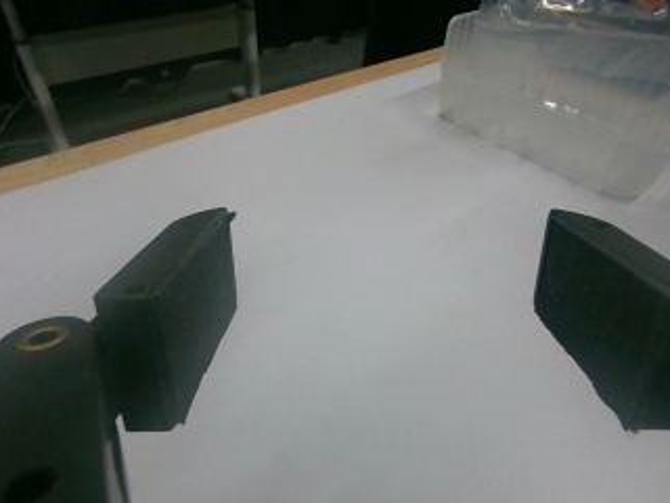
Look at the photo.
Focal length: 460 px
[request] Camera distance of the spot at (384, 212), in millimetres? Roughly is fine. Use a full sentence.
[reply] The spot at (384, 212) appears at a camera distance of 344 millimeters.
[request] Let me know the depth of the spot at (101, 181). (Unit: millimetres) Roughly is fine. Use a full sentence.
[reply] The z-distance from the camera to the spot at (101, 181) is 359 millimeters.
[request] How far from the camera would you say the spot at (220, 447) is, in millimetres? Roughly is fine. Use a full sentence.
[reply] The camera is separated from the spot at (220, 447) by 206 millimeters.
[request] Measure how far the spot at (101, 181) and the spot at (40, 172) are from each other. (Unit: millimetres) Roughly is fine. Use a full sentence.
[reply] In the real scene, the spot at (101, 181) and the spot at (40, 172) are separated by 63 millimeters, point to point.
[request] Would you say the spot at (40, 172) or the spot at (482, 447) is farther from the camera? Use a full sentence.
[reply] In this photo, of the spot at (40, 172) and the spot at (482, 447), the more distant one is the spot at (40, 172).
[request] How far is the spot at (484, 122) from where the picture was taken, in millimetres? Roughly is fine. Use a full sentence.
[reply] The camera's distance to the spot at (484, 122) comes out to 430 millimeters.
[request] What depth does the camera see the spot at (34, 166) at, in millimetres? Roughly is fine. Use a full sentence.
[reply] The distance between the lens and the spot at (34, 166) is 388 millimeters.
